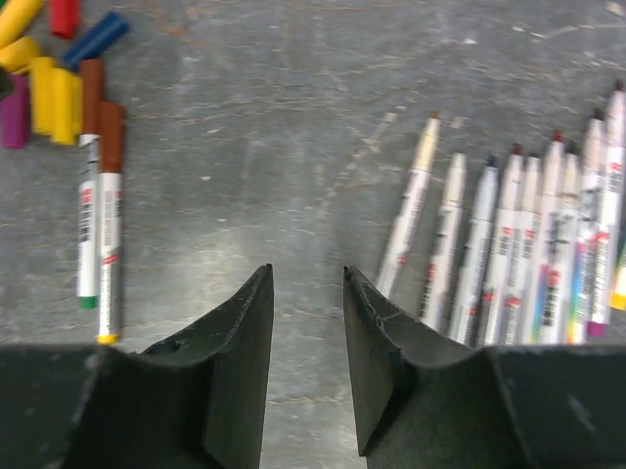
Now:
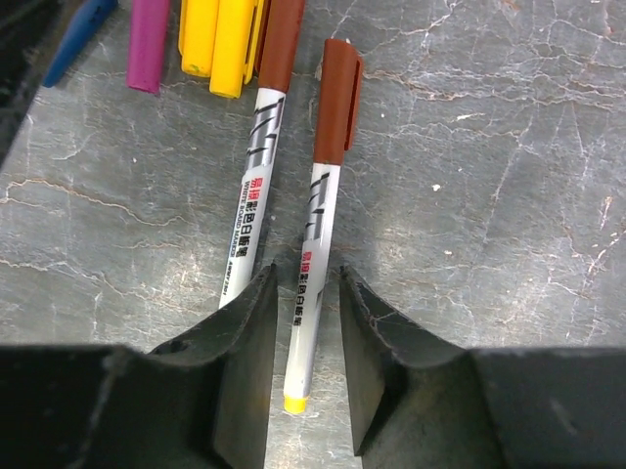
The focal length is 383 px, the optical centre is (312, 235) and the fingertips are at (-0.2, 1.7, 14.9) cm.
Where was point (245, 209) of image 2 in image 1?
[83, 209]
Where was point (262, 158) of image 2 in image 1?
[89, 176]
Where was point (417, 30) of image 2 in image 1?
[174, 85]
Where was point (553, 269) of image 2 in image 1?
[295, 220]
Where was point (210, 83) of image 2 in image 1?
[53, 137]
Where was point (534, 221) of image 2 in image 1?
[274, 189]
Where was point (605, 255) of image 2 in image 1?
[326, 204]
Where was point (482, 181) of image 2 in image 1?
[234, 168]
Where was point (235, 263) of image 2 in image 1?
[79, 246]
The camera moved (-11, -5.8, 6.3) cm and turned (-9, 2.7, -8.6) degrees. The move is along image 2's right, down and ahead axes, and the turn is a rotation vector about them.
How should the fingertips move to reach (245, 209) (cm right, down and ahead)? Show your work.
Match in image 1: (83, 209)
Lens distortion: small
Corrected for the turn = (83, 209) rotated by (9, -2.7, 8.6) degrees = (62, 108)
Parallax in x = 62 - 245 = -183 px
Pixels from centre = 62 - 312 = -250 px
Depth = (focal length * move right - pixels from centre * move ahead) / parallax = (383 * (-11) - (-250) * 6.3) / (-183) = (-4213 - (-1575)) / (-183) = -2638 / (-183) = 14.4 cm
Right of the camera = (x - centre x) * depth / focal length = (245 - 312) * 14.4 / 383 = -2.5 cm
Down from the camera = (y - centre y) * depth / focal length = (209 - 235) * 14.4 / 383 = -1.0 cm
From the fingertips = (right, down, depth) - fingertips = (-2.5, -1.0, 14.4) - (-0.2, 1.7, 14.9) = (-2.3, -2.7, -0.5) cm
Between the fingers? no
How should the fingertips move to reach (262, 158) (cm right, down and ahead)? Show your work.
Match in image 1: (89, 176)
Lens distortion: small
Corrected for the turn = (89, 176) rotated by (9, -2.7, 8.6) degrees = (70, 72)
Parallax in x = 70 - 262 = -192 px
Pixels from centre = 70 - 312 = -242 px
Depth = (focal length * move right - pixels from centre * move ahead) / parallax = (383 * (-11) - (-242) * 6.3) / (-192) = (-4213 - (-1524.6)) / (-192) = -2688.4 / (-192) = 14.0 cm
Right of the camera = (x - centre x) * depth / focal length = (262 - 312) * 14.0 / 383 = -1.8 cm
Down from the camera = (y - centre y) * depth / focal length = (158 - 235) * 14.0 / 383 = -2.8 cm
From the fingertips = (right, down, depth) - fingertips = (-1.8, -2.8, 14.0) - (-0.2, 1.7, 14.9) = (-1.6, -4.5, -0.9) cm
Between the fingers? no
